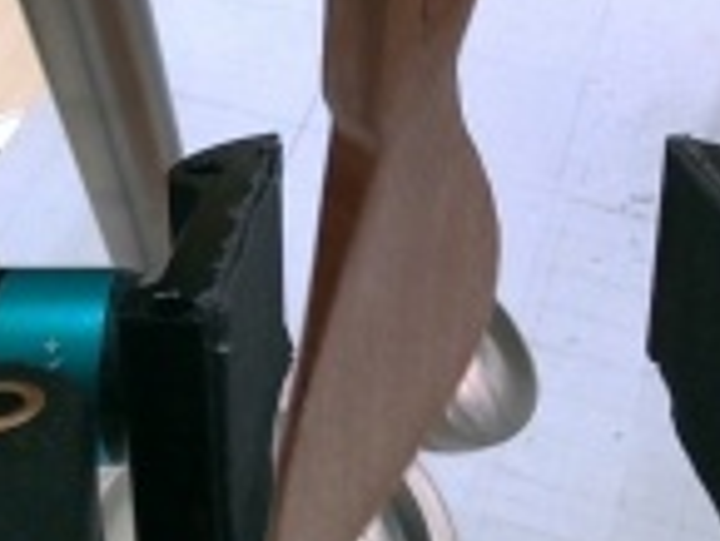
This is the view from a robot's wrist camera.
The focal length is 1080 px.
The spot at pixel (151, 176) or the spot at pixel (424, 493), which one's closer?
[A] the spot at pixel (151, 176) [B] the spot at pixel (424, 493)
[A]
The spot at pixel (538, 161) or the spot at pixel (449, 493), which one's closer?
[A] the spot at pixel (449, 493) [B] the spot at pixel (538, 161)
[A]
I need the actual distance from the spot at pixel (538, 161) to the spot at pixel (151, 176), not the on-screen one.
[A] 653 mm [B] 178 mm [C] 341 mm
[C]
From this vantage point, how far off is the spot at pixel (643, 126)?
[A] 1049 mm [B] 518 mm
[B]
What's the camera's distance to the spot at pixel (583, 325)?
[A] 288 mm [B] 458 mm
[B]
